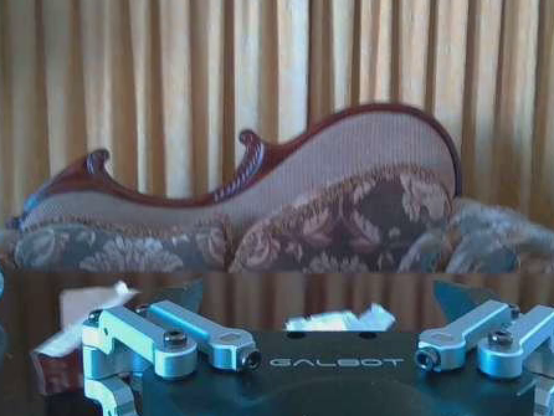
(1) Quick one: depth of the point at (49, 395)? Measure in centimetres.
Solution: 38.9 cm.
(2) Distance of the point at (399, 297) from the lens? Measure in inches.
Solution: 23.3 in.
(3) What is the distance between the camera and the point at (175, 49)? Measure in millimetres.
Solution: 2264 mm.
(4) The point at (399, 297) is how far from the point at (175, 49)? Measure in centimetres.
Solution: 198.1 cm.
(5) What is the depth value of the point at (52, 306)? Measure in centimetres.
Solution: 55.6 cm.
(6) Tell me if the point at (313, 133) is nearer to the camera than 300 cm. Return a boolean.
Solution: True
